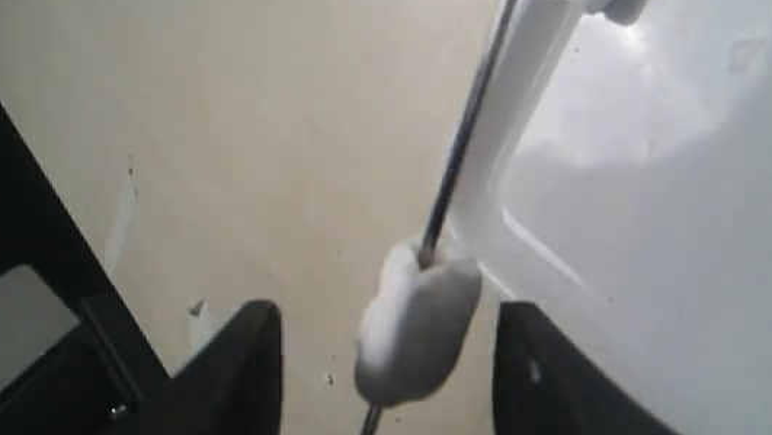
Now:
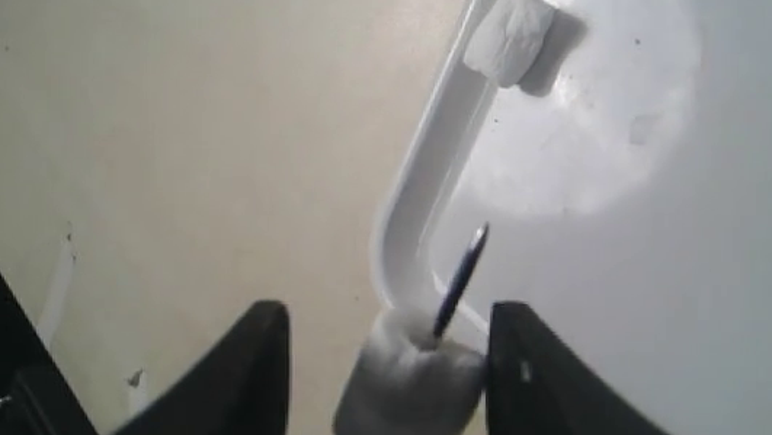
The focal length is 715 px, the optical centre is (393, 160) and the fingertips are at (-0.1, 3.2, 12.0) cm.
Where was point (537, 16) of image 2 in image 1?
out of view
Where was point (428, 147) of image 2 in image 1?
[502, 78]
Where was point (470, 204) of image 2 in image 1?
[545, 137]
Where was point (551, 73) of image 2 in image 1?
out of view
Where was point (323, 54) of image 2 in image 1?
out of view
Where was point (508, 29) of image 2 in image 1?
out of view
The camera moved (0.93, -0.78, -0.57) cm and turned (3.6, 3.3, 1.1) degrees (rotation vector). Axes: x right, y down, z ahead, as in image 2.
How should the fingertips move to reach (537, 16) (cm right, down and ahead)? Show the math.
In image 1: out of view, so can't triangulate
Depth by eye ≈ 20.2 cm
Right of the camera = (x - centre x) · depth / focal length = (537 - 393) · 20.2 / 715 = 4.1 cm
Down from the camera = (y - centre y) · depth / focal length = (16 - 160) · 20.2 / 715 = -4.1 cm
Offset = (right, down, depth) - fingertips = (4.1, -4.1, 20.2) - (-0.1, 3.2, 12.0) = (4.2, -7.3, 8.2) cm
Between the fingers? no
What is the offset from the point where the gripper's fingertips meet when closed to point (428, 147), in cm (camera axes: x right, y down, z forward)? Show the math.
In image 1: (502, 78)
Lens distortion: small
Without the rotation = (502, 78) rotated by (-3.6, -3.3, -1.1) degrees = (459, 122)
Shift in x = 459 - 428 = 31 px
Pixels from centre = 459 - 393 = 66 px
Depth = (focal length · move right - pixels from centre · move ahead) / shift = (715 · 0.93 - 66 · (-0.57)) / 31 = (664.95 - (-37.62)) / 31 = 702.57 / 31 = 22.7 cm
Right of the camera = (x - centre x) · depth / focal length = (428 - 393) · 22.7 / 715 = 1.1 cm
Down from the camera = (y - centre y) · depth / focal length = (147 - 160) · 22.7 / 715 = -0.4 cm
Offset = (right, down, depth) - fingertips = (1.1, -0.4, 22.7) - (-0.1, 3.2, 12.0) = (1.2, -3.6, 10.7) cm
Between the fingers? no
